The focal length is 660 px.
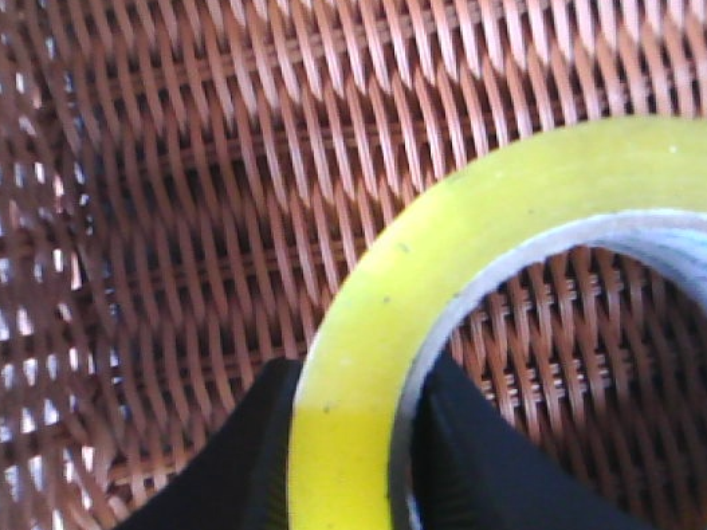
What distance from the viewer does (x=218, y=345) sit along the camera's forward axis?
0.16 metres

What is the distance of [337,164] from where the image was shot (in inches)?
6.25

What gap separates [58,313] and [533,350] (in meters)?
0.11

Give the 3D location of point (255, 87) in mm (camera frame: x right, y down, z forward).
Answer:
(-24, -43, 160)

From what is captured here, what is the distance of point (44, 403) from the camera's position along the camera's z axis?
0.489ft

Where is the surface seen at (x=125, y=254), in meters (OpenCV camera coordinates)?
(-0.055, -0.003, 0.161)

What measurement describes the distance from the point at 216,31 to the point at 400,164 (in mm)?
55

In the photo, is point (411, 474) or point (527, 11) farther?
point (527, 11)

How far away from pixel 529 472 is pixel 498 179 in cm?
4.0

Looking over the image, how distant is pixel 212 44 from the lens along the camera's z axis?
0.16m

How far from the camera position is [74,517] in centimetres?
15.1

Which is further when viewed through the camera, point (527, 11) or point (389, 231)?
point (527, 11)

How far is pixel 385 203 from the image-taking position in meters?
0.16

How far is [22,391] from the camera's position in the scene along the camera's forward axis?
145 mm

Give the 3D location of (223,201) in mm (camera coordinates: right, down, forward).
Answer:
(-32, -15, 161)

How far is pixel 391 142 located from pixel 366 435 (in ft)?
0.27

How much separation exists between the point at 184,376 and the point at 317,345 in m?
0.08

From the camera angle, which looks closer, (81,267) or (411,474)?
(411,474)

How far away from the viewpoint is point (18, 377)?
5.69 inches

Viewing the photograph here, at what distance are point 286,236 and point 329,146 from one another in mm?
25

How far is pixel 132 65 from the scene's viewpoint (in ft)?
0.54
